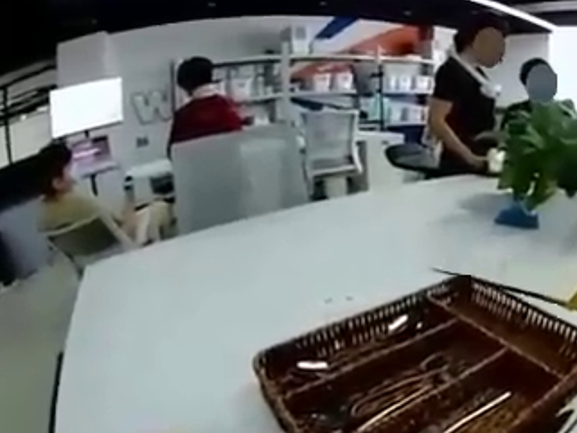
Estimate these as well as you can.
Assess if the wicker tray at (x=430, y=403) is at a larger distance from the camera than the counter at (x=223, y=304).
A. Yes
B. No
B
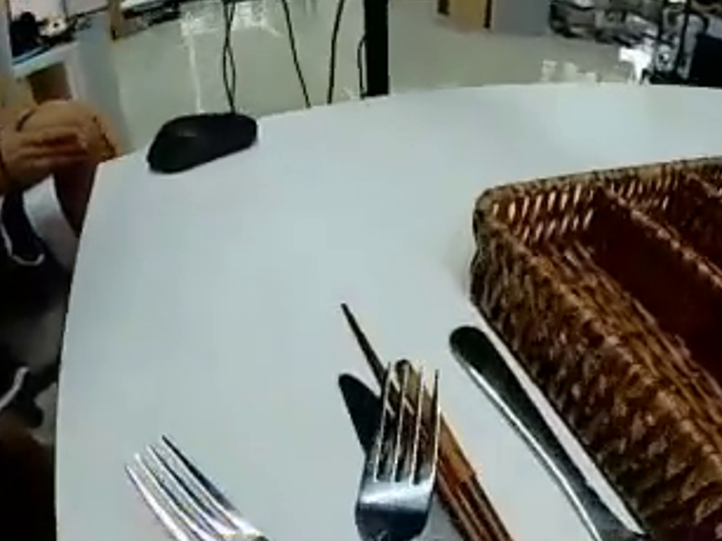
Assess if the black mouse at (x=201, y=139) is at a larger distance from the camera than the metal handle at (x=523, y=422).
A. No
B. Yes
B
